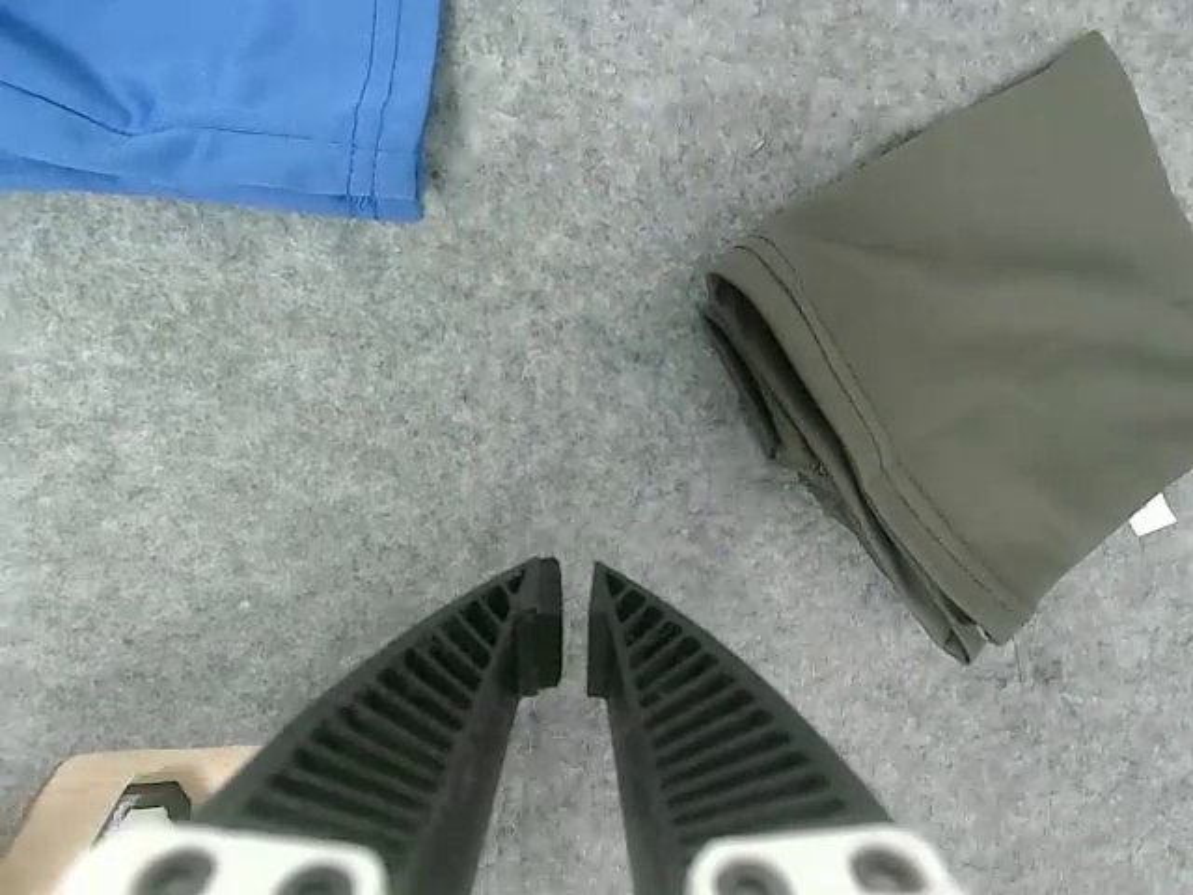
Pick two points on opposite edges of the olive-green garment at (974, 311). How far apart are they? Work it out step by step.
Physical size: about 14.8 cm
Endpoints: (884, 155), (1105, 538)
Size in pixels = sqrt((1105 - 884)^2 + (538 - 155)^2) = 442 px
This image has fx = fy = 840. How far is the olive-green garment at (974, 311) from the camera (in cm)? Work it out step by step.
Distance = focal length * physical size / size in pixels = 840 * 14.8 / 442 = 28.1 cm
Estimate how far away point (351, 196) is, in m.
0.243
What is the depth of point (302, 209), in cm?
24.3
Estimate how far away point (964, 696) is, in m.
0.310
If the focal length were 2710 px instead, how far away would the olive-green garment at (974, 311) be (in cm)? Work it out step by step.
Distance = focal length * physical size / size in pixels = 2710 * 14.8 / 442 = 90.7 cm
